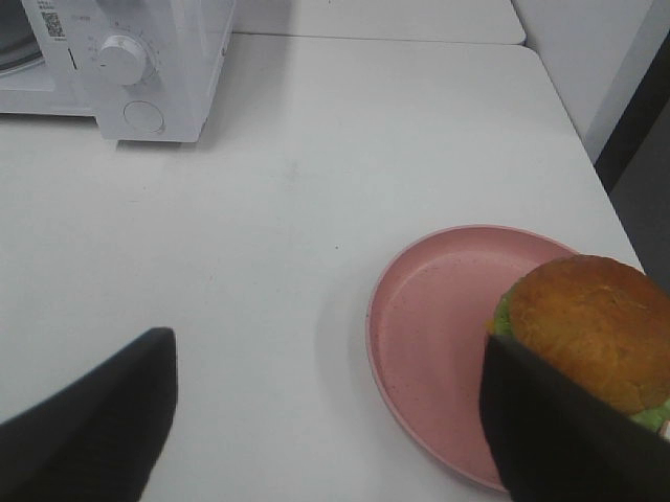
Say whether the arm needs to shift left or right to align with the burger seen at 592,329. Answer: right
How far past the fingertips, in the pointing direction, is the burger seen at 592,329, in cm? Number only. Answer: 15.5
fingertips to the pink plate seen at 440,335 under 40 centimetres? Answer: Yes
